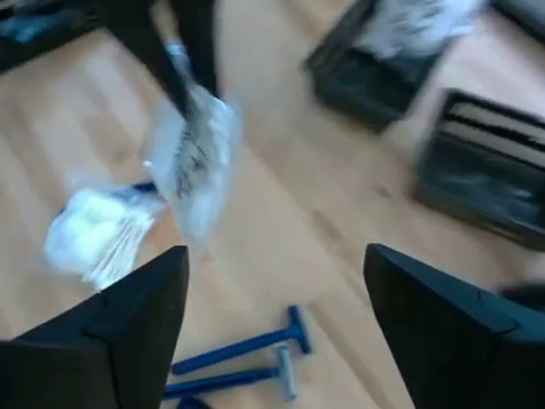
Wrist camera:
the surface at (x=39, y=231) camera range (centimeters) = 34
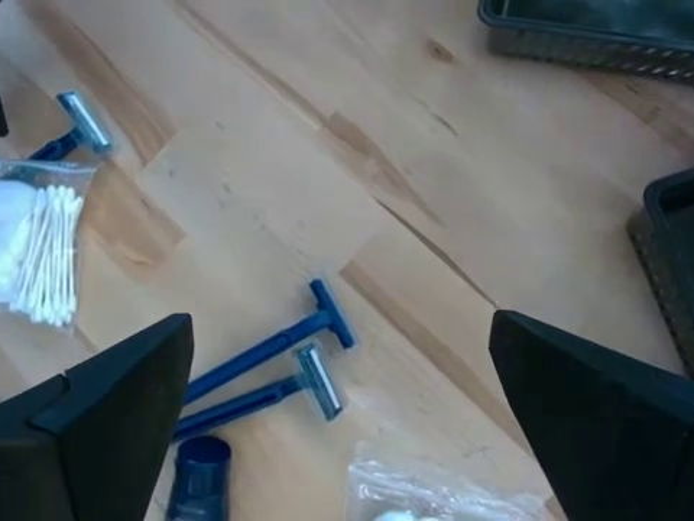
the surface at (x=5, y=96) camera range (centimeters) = 29
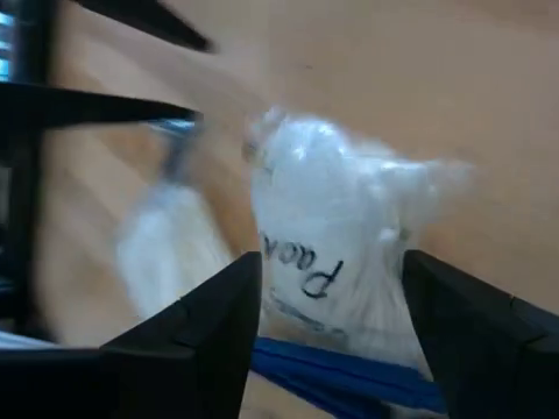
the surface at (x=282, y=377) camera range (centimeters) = 16
